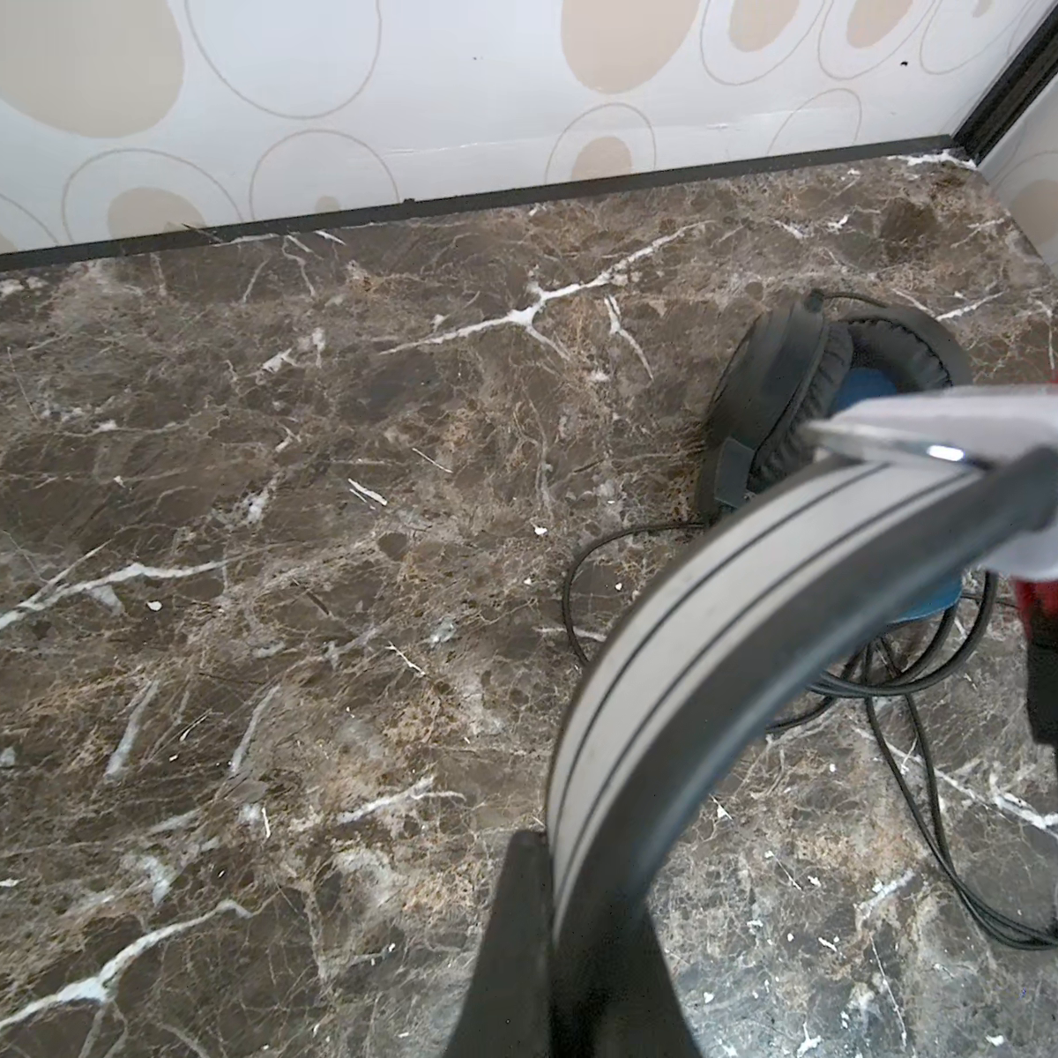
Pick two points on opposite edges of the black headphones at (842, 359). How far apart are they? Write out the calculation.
True size ≈ 14.0 cm
Endpoints: (703, 436), (927, 314)
Apparent size = √((927 - 703)² + (436 - 314)²) = 255 px
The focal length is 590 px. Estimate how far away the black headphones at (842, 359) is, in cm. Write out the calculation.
Depth = focal length · true size / apparent size = 590 · 14.0 / 255 = 32.4 cm
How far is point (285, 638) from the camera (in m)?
0.311
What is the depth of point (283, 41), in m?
0.346
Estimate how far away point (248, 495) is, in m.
0.334
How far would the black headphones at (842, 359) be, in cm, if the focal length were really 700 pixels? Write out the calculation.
Depth = focal length · true size / apparent size = 700 · 14.0 / 255 = 38.4 cm
